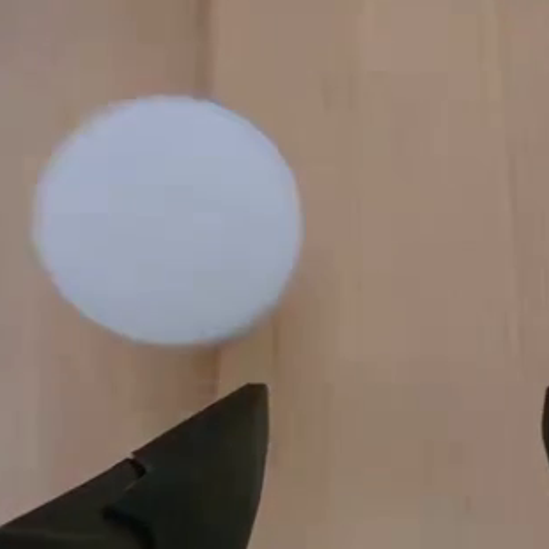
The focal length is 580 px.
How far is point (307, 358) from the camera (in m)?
0.168
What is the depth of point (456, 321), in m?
0.178
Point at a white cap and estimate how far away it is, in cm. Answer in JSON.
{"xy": [169, 225], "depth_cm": 9.8}
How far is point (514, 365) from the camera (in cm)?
17.9
